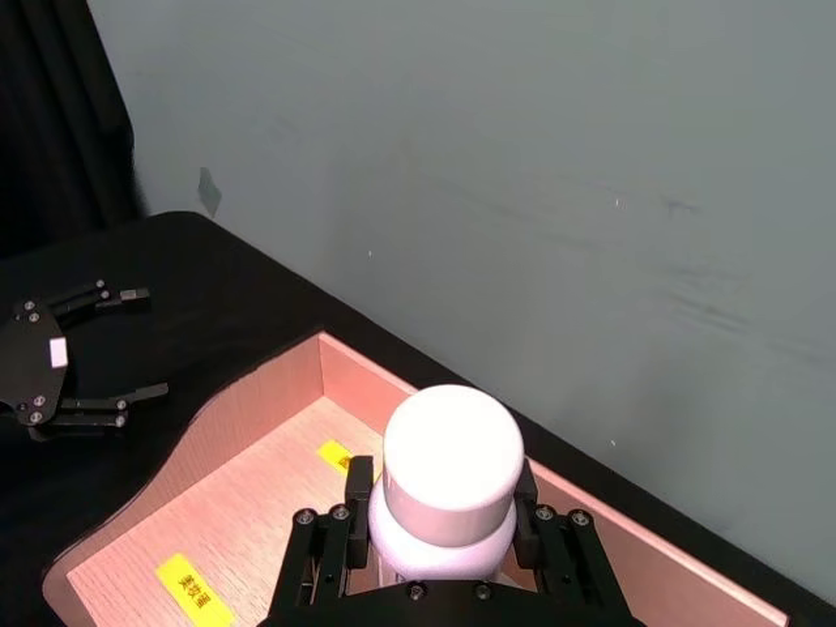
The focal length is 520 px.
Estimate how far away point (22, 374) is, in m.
0.297
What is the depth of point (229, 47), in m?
0.552
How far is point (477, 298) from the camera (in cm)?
45.8
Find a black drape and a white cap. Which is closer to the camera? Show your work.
Black drape: pixel (68, 183), depth ≈ 80.6 cm
White cap: pixel (451, 440), depth ≈ 12.4 cm
Depths: 12.4 < 80.6
Answer: white cap
